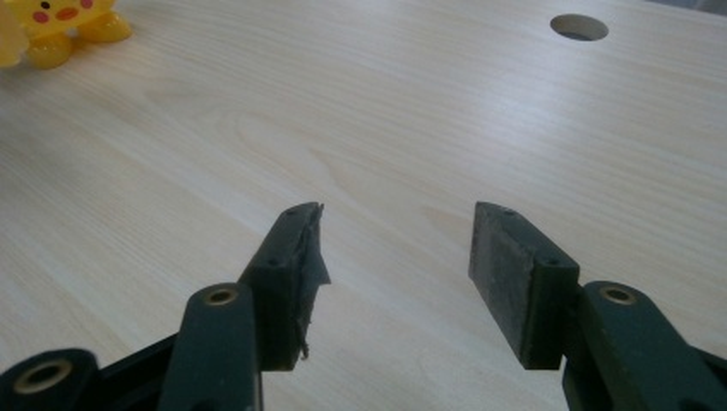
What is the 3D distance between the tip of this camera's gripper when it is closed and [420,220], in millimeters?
104

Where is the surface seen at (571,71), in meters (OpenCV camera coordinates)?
(0.169, -0.108, 0.299)

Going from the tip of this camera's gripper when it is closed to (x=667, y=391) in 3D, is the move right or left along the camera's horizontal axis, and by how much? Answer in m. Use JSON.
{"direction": "right", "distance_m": 0.031}

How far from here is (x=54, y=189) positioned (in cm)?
23.8

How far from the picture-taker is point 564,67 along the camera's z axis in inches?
11.92

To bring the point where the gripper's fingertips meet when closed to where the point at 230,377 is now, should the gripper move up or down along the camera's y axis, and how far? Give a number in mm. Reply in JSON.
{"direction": "down", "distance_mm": 17}

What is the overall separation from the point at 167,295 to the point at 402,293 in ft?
0.393

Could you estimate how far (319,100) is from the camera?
0.936 feet

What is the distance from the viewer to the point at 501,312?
86 millimetres

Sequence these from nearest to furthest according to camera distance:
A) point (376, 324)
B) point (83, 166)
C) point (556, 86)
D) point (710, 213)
point (376, 324), point (710, 213), point (83, 166), point (556, 86)

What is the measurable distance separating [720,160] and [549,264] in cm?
25.4

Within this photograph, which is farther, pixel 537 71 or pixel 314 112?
pixel 537 71

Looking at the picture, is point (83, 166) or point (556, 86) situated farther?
point (556, 86)

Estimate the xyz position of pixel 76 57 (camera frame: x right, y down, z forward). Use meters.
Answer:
(-0.261, -0.135, 0.337)

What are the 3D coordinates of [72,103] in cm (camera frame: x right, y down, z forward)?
(-23.0, -8.1, 29.4)

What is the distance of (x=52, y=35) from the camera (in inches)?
12.45

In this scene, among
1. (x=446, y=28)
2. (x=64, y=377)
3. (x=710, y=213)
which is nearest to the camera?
(x=64, y=377)

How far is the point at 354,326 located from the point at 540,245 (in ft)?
0.389

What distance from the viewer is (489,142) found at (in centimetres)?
25.1

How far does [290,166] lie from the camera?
24.3 centimetres

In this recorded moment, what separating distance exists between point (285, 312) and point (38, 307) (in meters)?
0.192

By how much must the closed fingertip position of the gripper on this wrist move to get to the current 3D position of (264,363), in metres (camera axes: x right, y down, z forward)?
(-0.028, 0.025, -0.038)

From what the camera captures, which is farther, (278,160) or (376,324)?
(278,160)

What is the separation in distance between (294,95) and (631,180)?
0.238 metres

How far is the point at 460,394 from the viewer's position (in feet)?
0.516

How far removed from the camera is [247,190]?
23.1cm

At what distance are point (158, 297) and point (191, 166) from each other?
0.092 m
